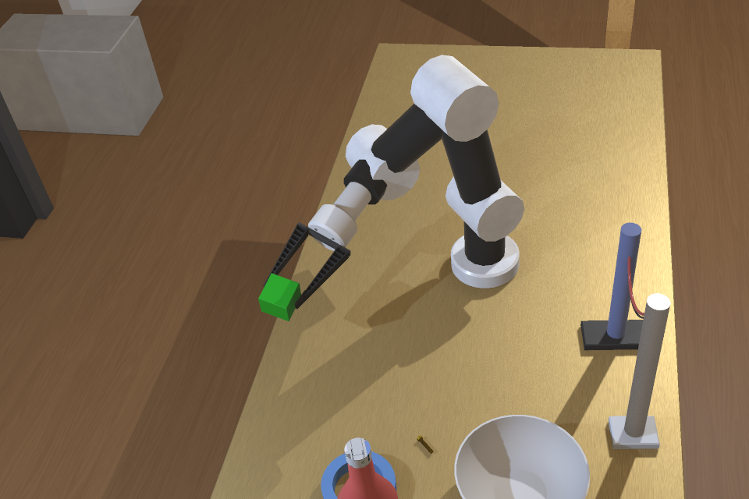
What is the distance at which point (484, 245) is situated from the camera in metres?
1.535

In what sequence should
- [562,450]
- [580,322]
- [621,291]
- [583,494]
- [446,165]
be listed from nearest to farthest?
[583,494], [562,450], [621,291], [580,322], [446,165]

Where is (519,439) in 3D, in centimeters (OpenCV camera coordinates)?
(21.6, 28.4, 131.2)

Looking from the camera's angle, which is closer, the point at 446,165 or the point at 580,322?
the point at 580,322

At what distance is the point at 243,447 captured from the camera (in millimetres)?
1379

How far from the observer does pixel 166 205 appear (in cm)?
281.3

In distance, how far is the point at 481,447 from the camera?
4.271 feet

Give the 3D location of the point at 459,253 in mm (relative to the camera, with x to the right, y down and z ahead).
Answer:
(154, 8, 1596)

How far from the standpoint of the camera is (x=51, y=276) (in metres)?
2.621

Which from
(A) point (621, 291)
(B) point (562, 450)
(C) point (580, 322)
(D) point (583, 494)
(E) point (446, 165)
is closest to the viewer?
(D) point (583, 494)

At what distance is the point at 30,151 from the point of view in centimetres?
310.1

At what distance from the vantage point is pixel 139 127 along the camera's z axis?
122.08 inches

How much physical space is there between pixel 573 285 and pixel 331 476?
0.562 metres

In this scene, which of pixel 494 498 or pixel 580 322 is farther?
pixel 580 322

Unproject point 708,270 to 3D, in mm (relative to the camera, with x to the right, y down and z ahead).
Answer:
(910, 56, 2392)

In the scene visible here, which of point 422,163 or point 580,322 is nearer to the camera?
point 580,322

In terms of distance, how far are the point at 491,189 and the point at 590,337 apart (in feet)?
0.967

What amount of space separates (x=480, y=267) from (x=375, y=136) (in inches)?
11.77

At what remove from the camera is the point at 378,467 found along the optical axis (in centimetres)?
130.2

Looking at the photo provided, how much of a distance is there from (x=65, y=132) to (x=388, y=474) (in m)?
2.314

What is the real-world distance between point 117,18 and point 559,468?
238.1 cm

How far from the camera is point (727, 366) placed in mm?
2157

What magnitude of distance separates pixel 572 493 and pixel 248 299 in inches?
55.14
